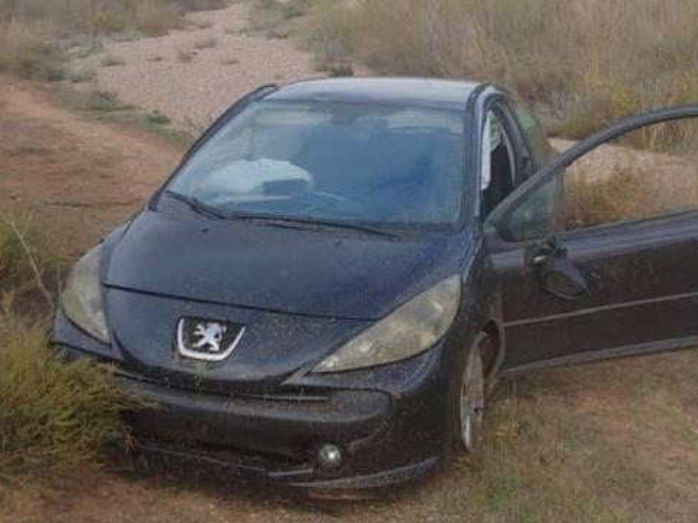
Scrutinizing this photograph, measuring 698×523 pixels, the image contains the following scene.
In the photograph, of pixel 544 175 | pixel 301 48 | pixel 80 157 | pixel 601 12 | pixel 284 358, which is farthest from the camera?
pixel 301 48

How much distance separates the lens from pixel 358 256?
4.09 metres

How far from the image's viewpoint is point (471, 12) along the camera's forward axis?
1635 cm

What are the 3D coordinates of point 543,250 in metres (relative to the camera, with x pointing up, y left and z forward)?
(0.05, -0.81, 4.45)

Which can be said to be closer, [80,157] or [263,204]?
[263,204]

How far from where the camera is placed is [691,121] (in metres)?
8.62

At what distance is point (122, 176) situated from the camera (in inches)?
396

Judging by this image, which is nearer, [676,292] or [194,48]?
[676,292]

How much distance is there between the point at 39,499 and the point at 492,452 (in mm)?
1734

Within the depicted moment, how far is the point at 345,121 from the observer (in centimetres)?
497

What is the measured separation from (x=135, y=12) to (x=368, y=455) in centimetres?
3042

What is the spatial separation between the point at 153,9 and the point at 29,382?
30473 mm

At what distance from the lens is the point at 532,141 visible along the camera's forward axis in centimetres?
580

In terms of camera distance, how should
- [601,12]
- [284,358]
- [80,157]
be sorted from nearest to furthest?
[284,358]
[80,157]
[601,12]

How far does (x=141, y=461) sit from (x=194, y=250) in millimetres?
865

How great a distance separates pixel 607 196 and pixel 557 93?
7.23 meters

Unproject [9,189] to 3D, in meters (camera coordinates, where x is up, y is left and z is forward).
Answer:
(0.62, 2.93, 9.10)

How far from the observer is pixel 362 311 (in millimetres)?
3743

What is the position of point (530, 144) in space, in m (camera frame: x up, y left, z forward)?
(0.62, -0.96, 5.66)

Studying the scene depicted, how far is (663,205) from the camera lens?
21.5 ft

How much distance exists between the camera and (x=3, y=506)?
349 cm

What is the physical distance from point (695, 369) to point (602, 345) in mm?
1126
